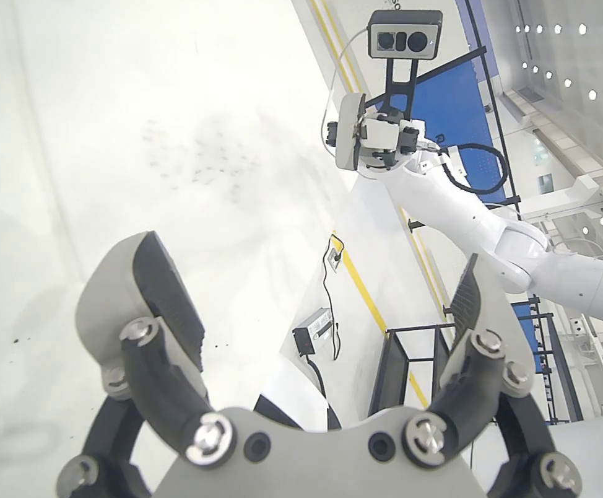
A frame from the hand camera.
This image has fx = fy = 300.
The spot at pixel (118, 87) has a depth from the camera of twenty-three centimetres.
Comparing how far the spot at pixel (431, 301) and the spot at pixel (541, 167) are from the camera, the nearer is the spot at pixel (431, 301).
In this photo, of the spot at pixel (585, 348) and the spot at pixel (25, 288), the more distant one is the spot at pixel (585, 348).
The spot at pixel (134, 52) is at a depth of twenty-five centimetres.
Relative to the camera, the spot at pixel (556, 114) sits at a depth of five hundred thirty-seven centimetres.
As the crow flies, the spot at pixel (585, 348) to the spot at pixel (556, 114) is four hundred sixty-six centimetres.
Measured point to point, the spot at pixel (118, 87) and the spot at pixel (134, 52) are four centimetres apart.
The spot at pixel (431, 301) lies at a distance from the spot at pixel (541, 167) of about three hundred seventy-two centimetres.
